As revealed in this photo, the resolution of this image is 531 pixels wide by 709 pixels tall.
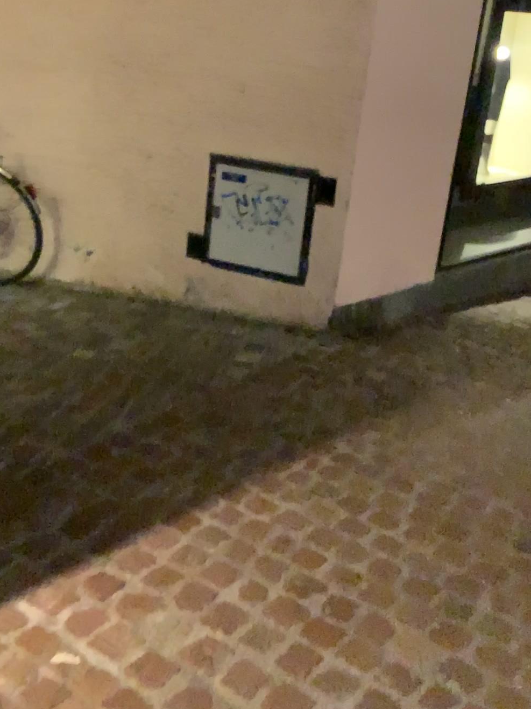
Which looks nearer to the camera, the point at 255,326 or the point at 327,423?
the point at 327,423

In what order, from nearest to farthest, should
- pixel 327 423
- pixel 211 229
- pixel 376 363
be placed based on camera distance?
pixel 327 423 → pixel 376 363 → pixel 211 229

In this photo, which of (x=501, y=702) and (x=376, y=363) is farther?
(x=376, y=363)

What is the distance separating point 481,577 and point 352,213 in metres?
1.91

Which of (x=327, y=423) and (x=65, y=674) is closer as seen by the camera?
(x=65, y=674)

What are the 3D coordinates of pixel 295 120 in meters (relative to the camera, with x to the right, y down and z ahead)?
(0.13, -1.03, 3.74)

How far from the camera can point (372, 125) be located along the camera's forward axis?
370cm

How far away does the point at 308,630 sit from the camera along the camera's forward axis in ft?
6.78

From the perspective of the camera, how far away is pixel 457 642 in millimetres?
2102

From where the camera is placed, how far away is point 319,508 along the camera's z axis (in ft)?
8.53

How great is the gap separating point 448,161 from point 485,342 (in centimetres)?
91

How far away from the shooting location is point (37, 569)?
7.11ft

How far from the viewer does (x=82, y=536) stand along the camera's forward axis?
91.3 inches

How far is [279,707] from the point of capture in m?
1.83

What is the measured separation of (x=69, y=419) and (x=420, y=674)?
1.51 m

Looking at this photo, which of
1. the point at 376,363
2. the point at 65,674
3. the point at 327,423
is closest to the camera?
the point at 65,674

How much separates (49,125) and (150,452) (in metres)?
2.15

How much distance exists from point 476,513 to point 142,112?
2.42 metres

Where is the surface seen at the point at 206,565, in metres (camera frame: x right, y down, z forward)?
(-0.15, 0.54, 2.27)

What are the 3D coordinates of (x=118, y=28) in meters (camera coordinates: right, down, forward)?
(-0.69, -1.52, 3.90)

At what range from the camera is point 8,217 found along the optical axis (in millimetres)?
4433

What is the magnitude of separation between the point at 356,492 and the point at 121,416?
88 centimetres

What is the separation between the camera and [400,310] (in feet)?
14.2
